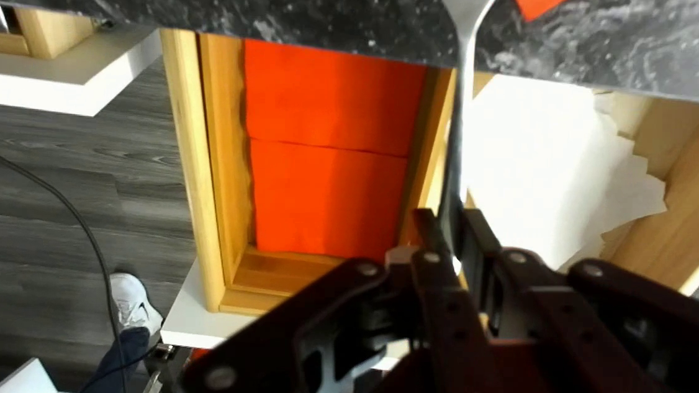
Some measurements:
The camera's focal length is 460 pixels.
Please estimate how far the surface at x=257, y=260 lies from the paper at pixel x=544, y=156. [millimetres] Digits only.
268

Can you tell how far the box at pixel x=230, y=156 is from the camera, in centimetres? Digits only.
35.1

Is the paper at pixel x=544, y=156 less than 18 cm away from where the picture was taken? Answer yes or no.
no

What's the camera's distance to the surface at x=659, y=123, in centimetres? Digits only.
33.8

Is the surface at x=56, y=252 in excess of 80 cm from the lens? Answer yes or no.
yes

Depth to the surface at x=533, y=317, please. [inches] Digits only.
3.9

